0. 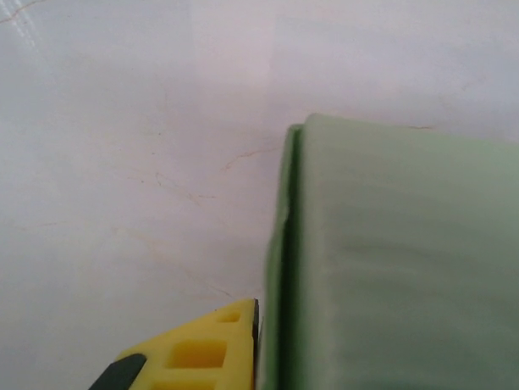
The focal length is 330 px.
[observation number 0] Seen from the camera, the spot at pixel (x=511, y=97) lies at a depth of 22.1 cm.
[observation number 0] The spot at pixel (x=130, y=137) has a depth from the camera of 18.1 cm.
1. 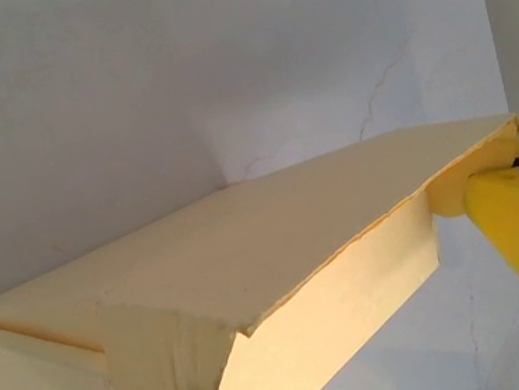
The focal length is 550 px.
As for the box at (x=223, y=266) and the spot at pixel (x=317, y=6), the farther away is the spot at pixel (x=317, y=6).
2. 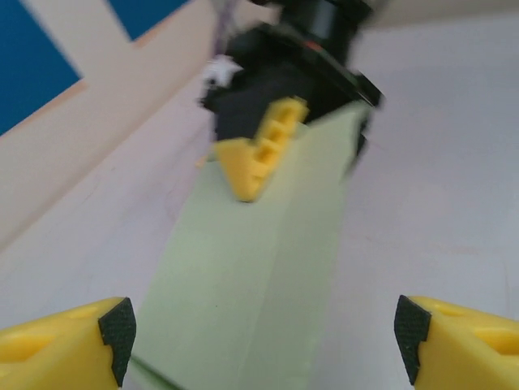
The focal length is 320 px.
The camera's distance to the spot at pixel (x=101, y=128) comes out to 59.7 cm.
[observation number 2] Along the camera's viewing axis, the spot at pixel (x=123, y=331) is 8.8 cm out.
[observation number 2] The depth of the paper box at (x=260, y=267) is 16.3 cm.
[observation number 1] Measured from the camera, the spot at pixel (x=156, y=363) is 9.8 cm away.
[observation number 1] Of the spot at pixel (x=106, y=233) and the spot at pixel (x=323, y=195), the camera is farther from the spot at pixel (x=106, y=233).
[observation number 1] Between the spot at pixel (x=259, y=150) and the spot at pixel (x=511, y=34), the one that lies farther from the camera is the spot at pixel (x=511, y=34).
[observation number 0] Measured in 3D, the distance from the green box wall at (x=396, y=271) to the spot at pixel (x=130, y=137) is 15.1 cm.
